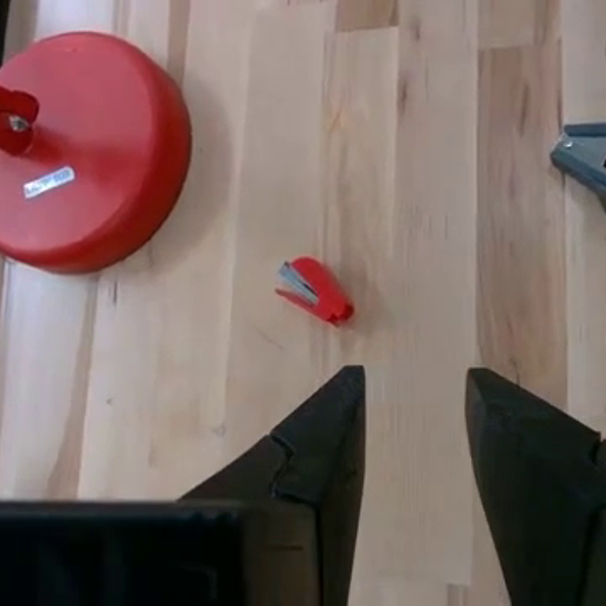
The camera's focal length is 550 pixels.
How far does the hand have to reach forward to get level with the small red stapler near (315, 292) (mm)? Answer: 172 mm
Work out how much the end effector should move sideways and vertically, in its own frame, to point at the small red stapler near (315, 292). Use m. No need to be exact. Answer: Left: 0.04 m, down: 0.03 m
